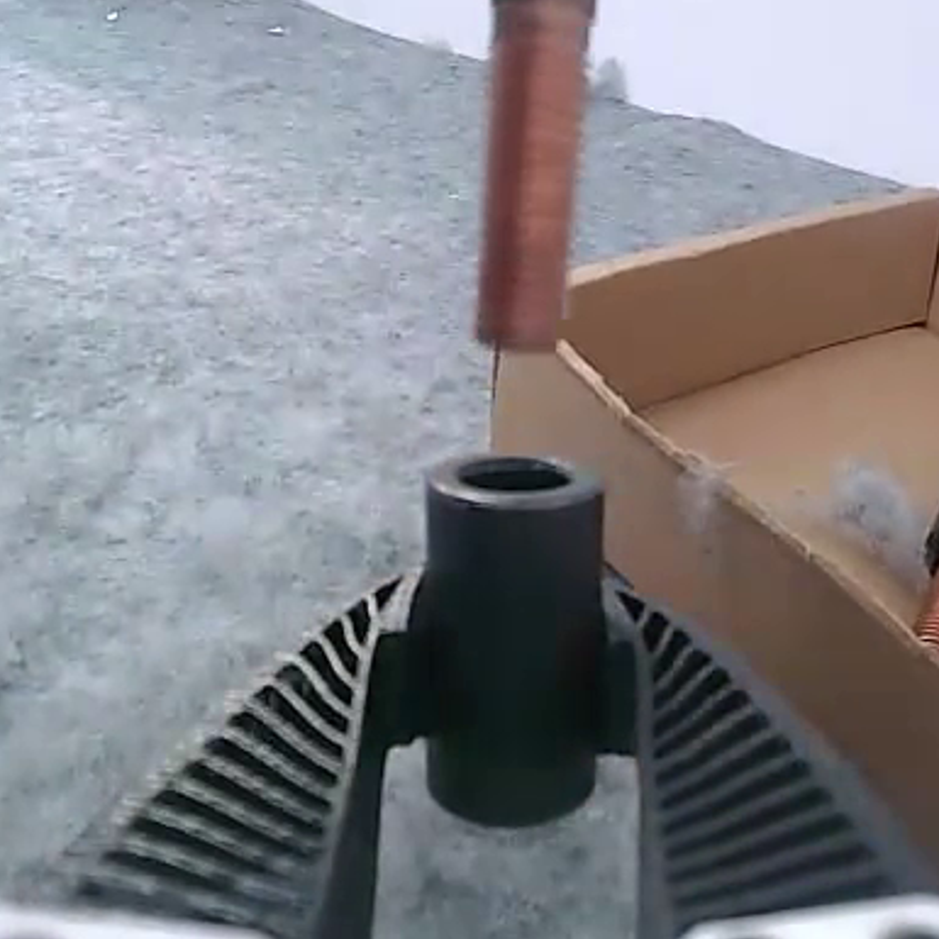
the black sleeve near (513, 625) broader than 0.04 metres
No
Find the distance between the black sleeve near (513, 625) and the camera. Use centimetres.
10.9
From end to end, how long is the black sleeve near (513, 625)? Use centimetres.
3.8
